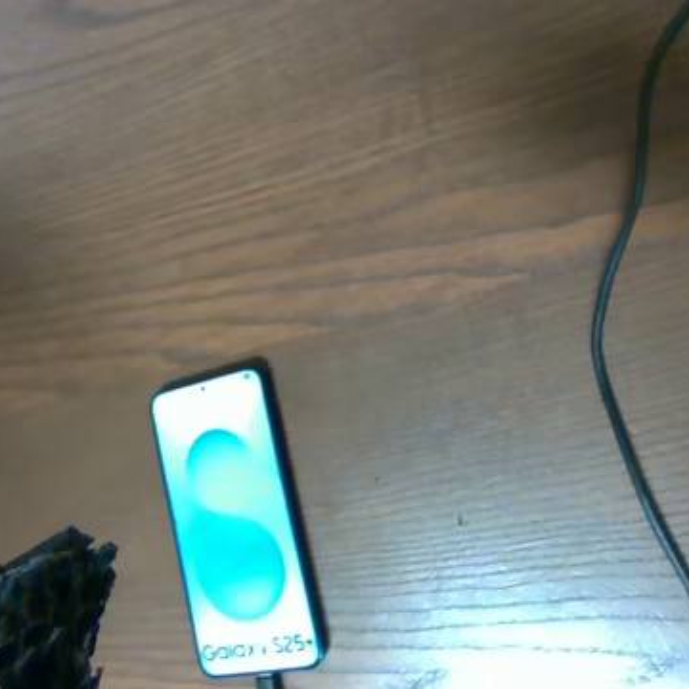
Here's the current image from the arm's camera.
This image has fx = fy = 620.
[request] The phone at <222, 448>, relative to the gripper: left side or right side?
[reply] Left, no doubt.
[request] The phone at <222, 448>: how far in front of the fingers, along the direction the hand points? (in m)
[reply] Looks like 0.21 meters.
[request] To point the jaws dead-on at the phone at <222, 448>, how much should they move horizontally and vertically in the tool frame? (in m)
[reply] Shift 0.09 meters to the left and 0.12 meters down.
